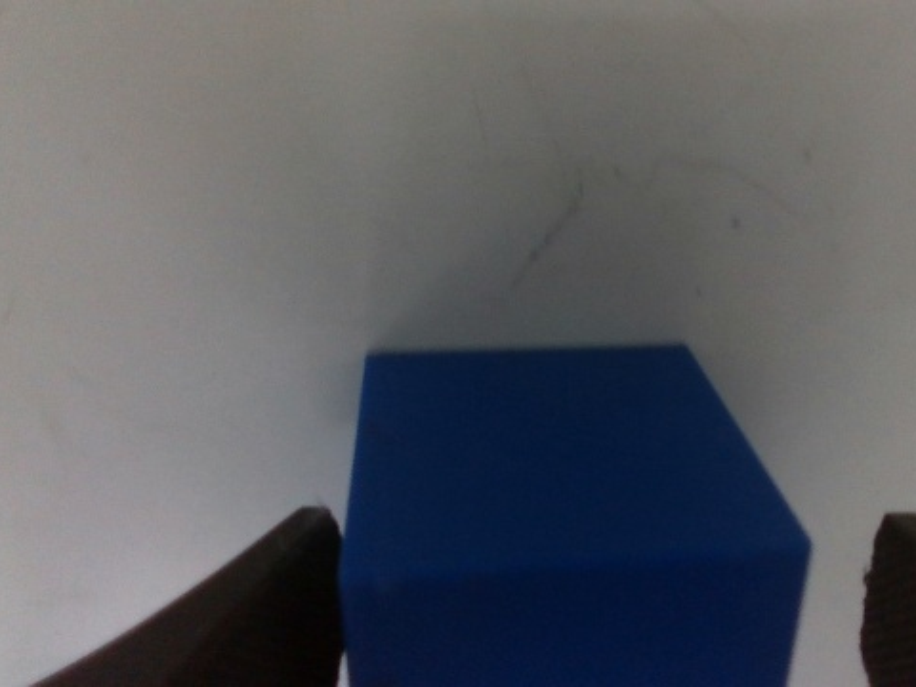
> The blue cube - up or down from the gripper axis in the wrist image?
up
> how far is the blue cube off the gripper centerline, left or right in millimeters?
left by 5
